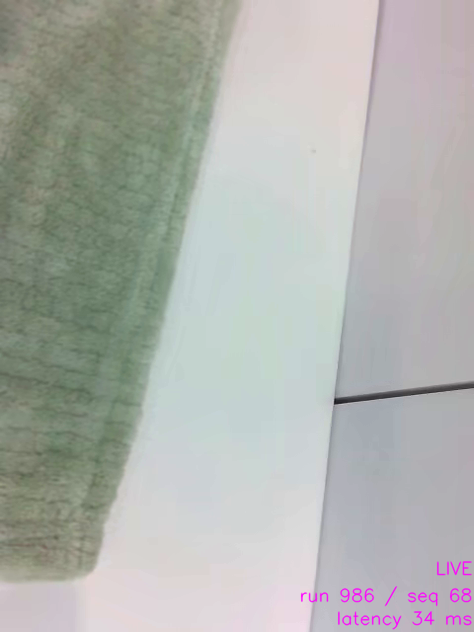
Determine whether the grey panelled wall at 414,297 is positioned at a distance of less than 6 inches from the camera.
no
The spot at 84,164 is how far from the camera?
around 10.2 inches
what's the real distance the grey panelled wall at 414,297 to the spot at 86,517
around 7.7 inches
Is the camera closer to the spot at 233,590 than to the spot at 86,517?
no
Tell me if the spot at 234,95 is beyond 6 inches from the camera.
yes
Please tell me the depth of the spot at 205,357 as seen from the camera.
around 11.4 inches
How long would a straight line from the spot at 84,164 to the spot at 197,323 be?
around 3.5 inches
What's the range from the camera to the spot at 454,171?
around 12.9 inches
